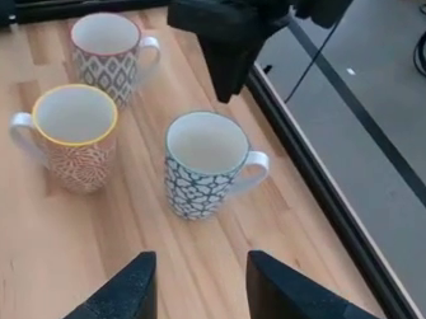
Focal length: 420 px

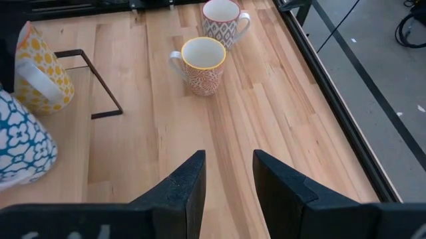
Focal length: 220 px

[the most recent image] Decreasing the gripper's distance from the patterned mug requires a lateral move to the left.
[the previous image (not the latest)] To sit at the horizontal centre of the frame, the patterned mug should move right.
